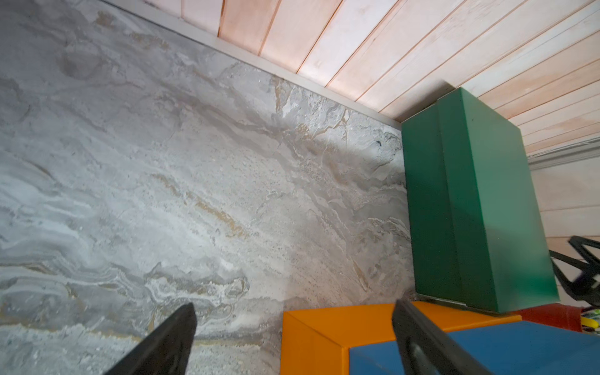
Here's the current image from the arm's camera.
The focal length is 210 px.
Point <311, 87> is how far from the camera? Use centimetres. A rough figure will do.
~36 centimetres.
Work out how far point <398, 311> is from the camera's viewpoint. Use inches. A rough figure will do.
~4 inches.
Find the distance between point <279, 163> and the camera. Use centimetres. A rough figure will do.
~30 centimetres.
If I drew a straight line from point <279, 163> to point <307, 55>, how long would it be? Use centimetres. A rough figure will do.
~18 centimetres.
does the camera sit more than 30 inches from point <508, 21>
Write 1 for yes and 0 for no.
0
